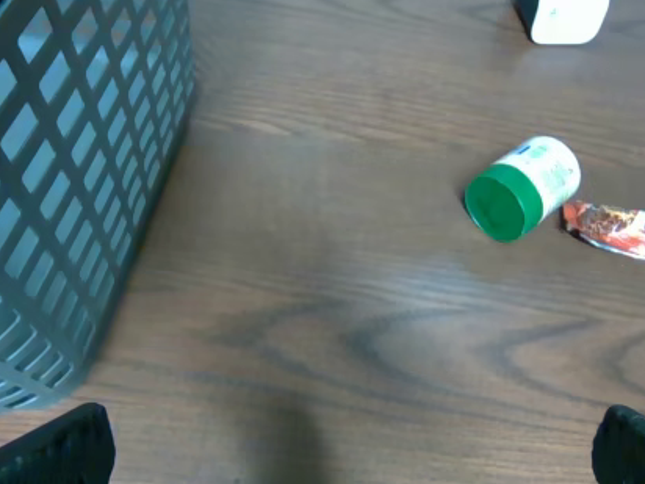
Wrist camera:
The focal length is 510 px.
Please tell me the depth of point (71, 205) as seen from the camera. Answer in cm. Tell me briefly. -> 29.3cm from the camera.
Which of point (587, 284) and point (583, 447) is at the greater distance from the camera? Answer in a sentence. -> Point (587, 284) is the farther one.
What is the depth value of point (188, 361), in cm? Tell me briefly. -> 39.4cm from the camera.
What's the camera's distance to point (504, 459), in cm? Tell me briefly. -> Around 36.2cm.
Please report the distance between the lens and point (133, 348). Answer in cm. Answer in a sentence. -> That's 39.6cm.
